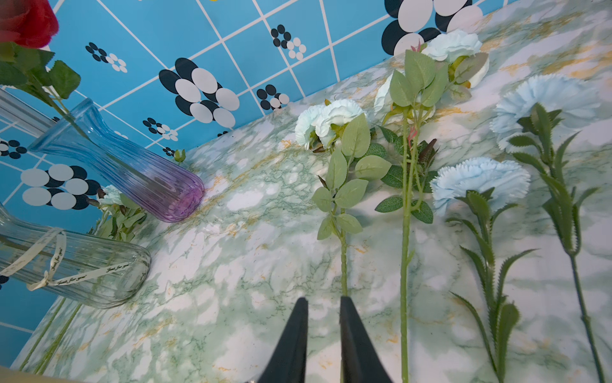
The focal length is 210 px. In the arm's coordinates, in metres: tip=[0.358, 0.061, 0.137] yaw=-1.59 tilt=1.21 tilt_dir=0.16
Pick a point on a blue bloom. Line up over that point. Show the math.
Blue bloom: pixel (479, 173)
Spot straight below the gripper: (381, 346)
Error right in the image ≈ 0.108 m
Error up in the image ≈ 0.098 m
Image right, in the arm's axes = (cos(yaw), sin(yaw)) = (cos(-1.59), sin(-1.59)) = (-0.019, -1.000)
Image up, in the arm's axes = (-sin(yaw), cos(yaw)) = (1.000, -0.019)
Move = error right · image right + error up · image up = 0.108 · (-0.019, -1.000) + 0.098 · (1.000, -0.019) = (0.096, -0.110) m
Goal = tip + move = (0.358, 0.061) + (0.096, -0.110) = (0.454, -0.049) m
Distance to move = √(0.096² + (-0.110)²) = 0.146 m
Lined up before the move (within 0.02 m)? 0.146 ≥ 0.02, so no
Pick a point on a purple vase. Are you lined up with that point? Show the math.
Purple vase: pixel (166, 189)
Spot straight below the gripper: (381, 346)
Error right in the image ≈ -0.350 m
Error up in the image ≈ 0.233 m
Image right, in the arm's axes = (cos(yaw), sin(yaw)) = (cos(-1.59), sin(-1.59)) = (-0.019, -1.000)
Image up, in the arm's axes = (-sin(yaw), cos(yaw)) = (1.000, -0.019)
Move = error right · image right + error up · image up = -0.350 · (-0.019, -1.000) + 0.233 · (1.000, -0.019) = (0.240, 0.346) m
Goal = tip + move = (0.358, 0.061) + (0.240, 0.346) = (0.598, 0.407) m
Distance to move = √(0.240² + 0.346²) = 0.421 m
Lined up (within 0.02 m)? 0.421 ≥ 0.02, so no
